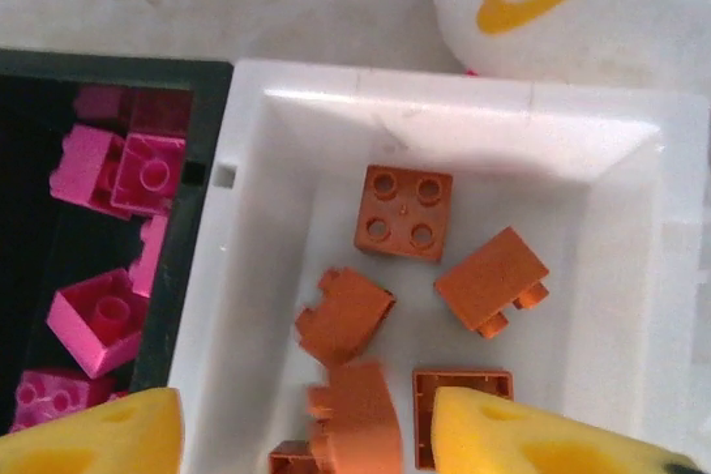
**I want the one farther from the camera, the pink brick at x=153, y=158 or the orange lego at x=405, y=204.**
Farther: the pink brick

**how wide the orange lego at x=405, y=204 is in cm?**
Approximately 3.1 centimetres.

**Give the depth of the pink lego at x=84, y=178 relative to the camera. Answer in cm.**
Roughly 20.6 centimetres.

